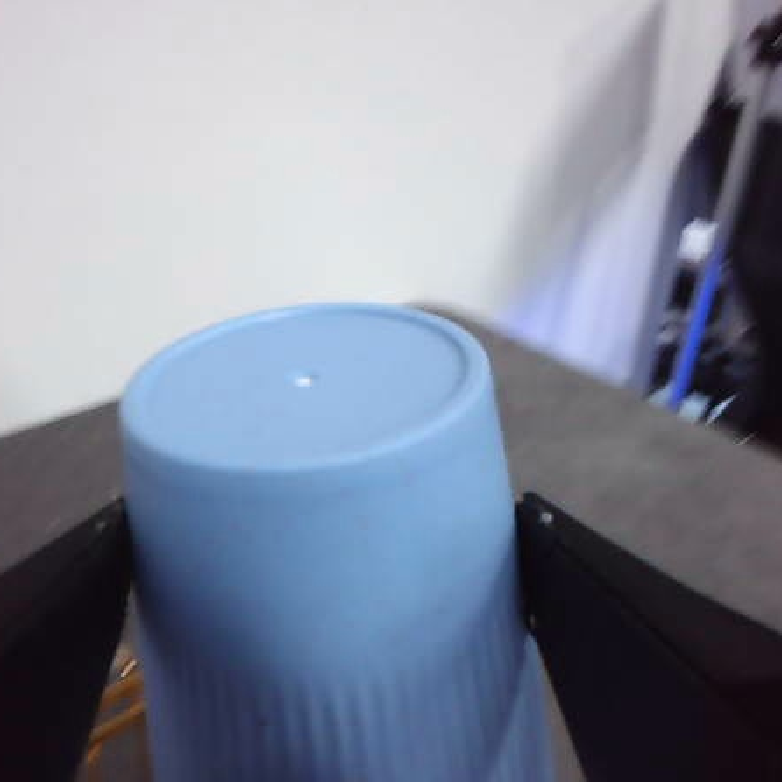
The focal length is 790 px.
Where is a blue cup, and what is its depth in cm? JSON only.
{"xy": [334, 633], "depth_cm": 10.2}
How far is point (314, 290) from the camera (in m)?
0.855
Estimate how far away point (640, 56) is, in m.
1.056
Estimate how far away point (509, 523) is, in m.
0.121
